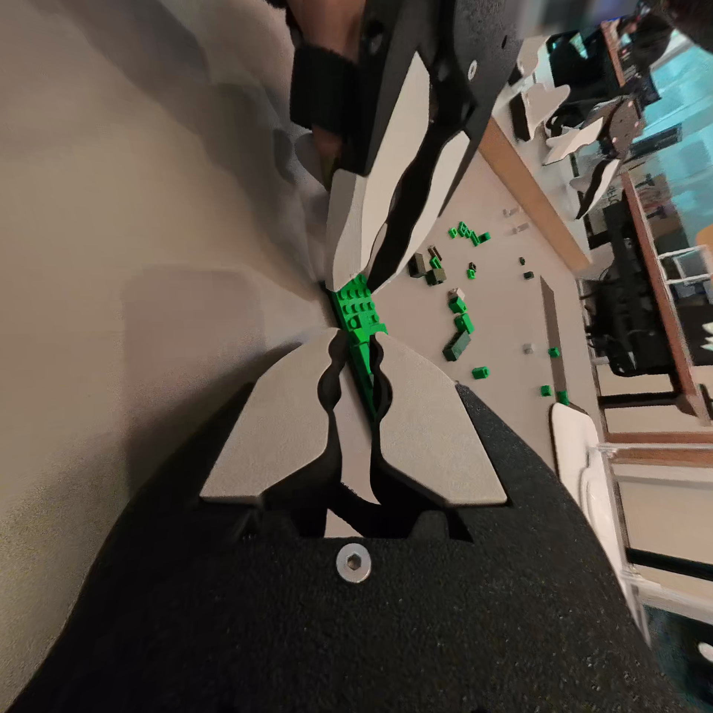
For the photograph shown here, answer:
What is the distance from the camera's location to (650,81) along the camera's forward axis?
7.850 ft

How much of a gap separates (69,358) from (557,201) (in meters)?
0.59

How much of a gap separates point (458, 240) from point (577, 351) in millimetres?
328

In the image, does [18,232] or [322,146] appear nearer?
[18,232]

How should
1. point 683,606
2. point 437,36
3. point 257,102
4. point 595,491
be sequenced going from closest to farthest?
point 437,36, point 257,102, point 595,491, point 683,606

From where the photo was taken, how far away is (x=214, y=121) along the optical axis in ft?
0.47

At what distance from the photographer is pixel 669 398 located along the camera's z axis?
1405mm

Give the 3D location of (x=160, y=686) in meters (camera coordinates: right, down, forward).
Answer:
(-0.025, 0.042, 0.038)

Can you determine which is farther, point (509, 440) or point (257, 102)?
point (257, 102)

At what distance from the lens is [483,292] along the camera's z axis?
11.62 inches

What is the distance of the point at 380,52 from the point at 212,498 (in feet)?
0.44

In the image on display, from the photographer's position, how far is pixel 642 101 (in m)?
2.43

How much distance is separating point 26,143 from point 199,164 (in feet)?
0.18

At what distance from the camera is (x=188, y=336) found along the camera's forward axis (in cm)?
11.6

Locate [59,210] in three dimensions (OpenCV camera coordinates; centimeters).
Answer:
(-9.8, -4.8, 9.9)

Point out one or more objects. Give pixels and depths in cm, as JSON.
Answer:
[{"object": "white tray", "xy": [578, 463], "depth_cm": 35.6}, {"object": "plate", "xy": [357, 308], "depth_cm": 16.5}]

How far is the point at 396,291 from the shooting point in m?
0.21

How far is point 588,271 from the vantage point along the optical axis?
2.06 m
